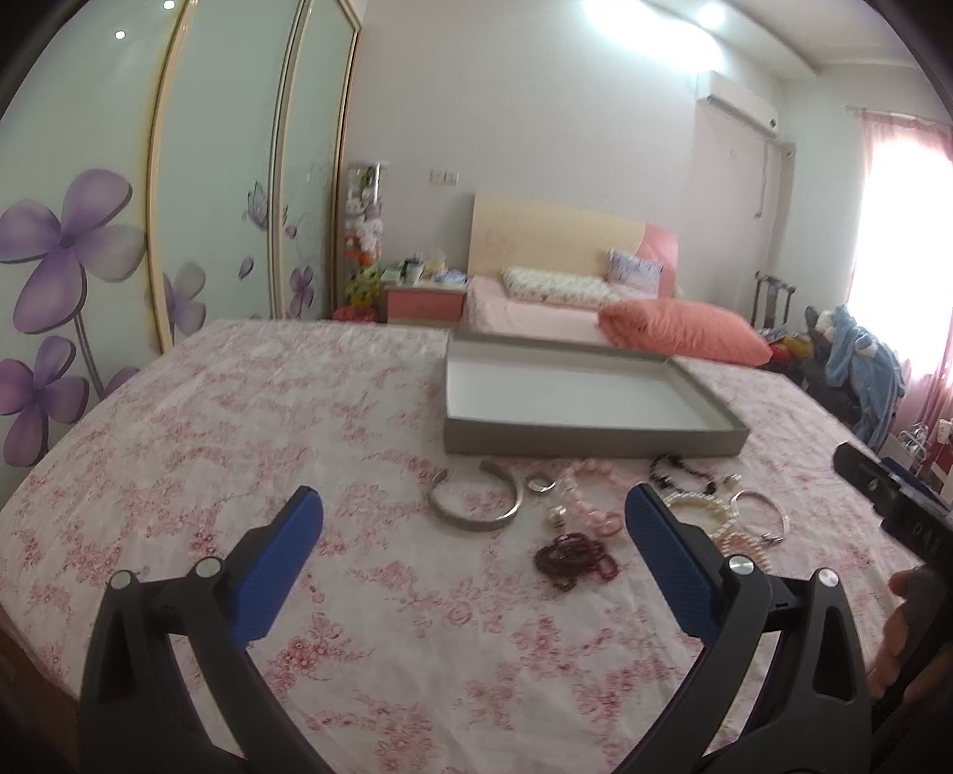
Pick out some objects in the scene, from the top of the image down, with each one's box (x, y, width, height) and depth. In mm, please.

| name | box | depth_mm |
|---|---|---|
| pink nightstand | [382, 281, 84, 46] | 2043 |
| pink pillow | [599, 298, 173, 69] | 1235 |
| gray rectangular tray | [444, 331, 306, 127] | 392 |
| silver bangle | [427, 459, 97, 73] | 230 |
| pink bead bracelet | [560, 459, 65, 78] | 232 |
| silver ring | [525, 472, 31, 22] | 276 |
| white pearl bracelet | [663, 492, 73, 49] | 253 |

